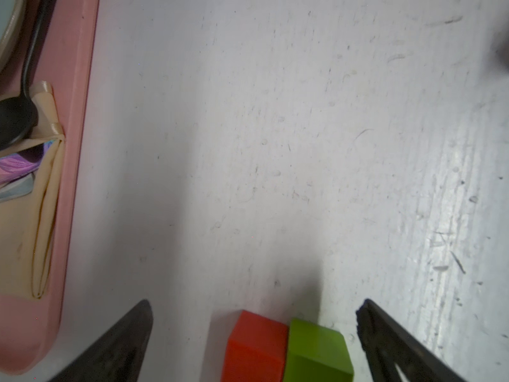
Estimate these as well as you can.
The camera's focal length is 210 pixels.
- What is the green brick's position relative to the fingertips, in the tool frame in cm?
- Right 3.0 centimetres / down 2.5 centimetres / back 0.7 centimetres.
